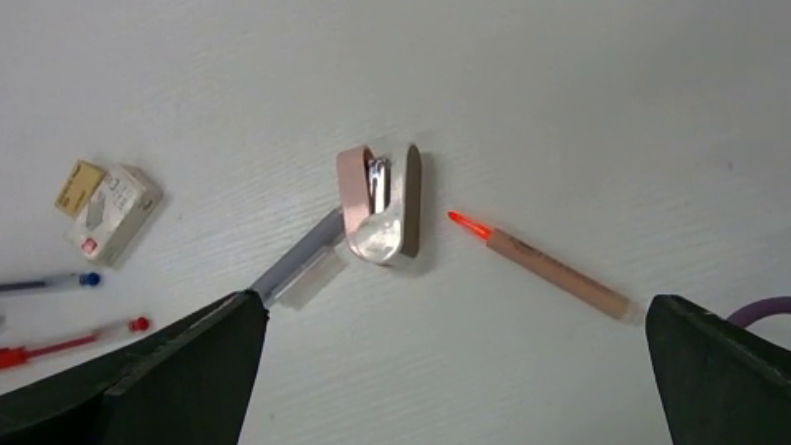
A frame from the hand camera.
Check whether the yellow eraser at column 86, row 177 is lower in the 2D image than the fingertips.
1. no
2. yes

1

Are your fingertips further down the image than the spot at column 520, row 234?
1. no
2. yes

2

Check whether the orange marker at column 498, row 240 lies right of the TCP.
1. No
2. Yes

2

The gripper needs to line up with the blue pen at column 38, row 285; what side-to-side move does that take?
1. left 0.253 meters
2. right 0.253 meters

1

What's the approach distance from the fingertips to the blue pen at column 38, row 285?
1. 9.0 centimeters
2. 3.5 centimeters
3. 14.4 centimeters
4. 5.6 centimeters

3

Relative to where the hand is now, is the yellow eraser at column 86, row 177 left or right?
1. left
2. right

1

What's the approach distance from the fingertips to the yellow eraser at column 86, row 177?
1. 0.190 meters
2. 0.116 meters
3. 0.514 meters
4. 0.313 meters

1

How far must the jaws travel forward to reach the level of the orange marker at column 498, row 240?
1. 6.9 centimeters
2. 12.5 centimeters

2

